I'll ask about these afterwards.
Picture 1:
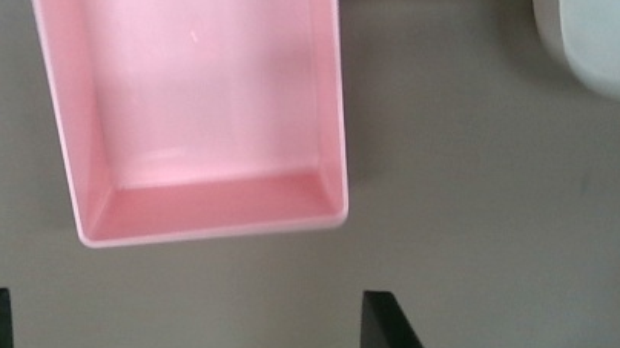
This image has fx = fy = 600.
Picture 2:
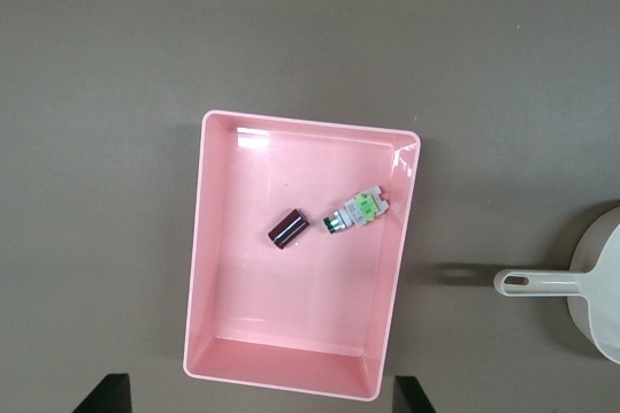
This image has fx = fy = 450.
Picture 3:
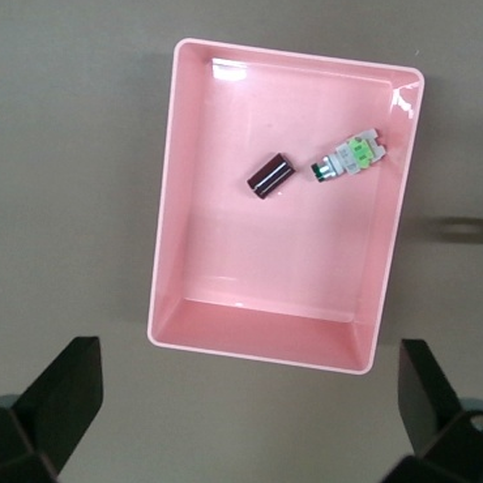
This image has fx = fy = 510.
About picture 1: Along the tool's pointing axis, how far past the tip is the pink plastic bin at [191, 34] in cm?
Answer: About 42.4 cm.
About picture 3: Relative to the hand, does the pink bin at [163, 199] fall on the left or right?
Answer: Left, that's it.
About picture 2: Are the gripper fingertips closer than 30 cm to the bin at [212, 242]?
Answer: No
